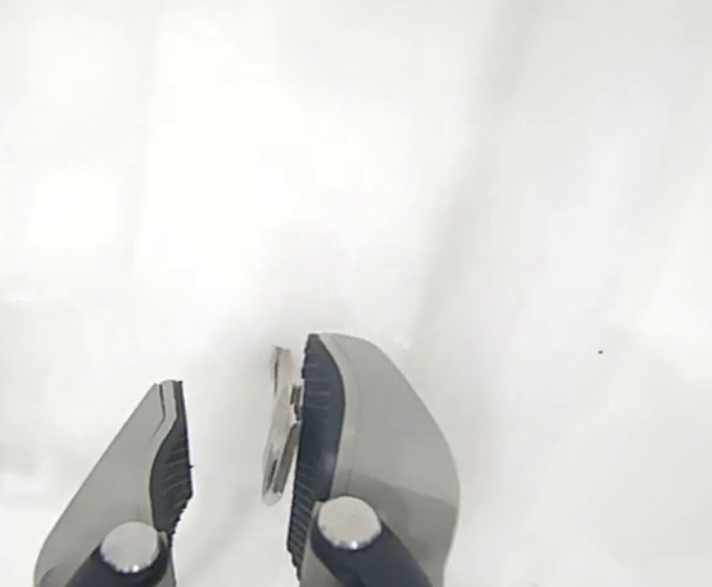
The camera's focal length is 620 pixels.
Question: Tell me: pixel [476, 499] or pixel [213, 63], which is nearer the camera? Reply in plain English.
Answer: Pixel [213, 63], it seems.

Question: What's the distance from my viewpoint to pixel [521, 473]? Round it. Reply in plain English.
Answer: Looks like 18 centimetres.

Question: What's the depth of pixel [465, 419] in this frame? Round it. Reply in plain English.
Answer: Roughly 17 centimetres.

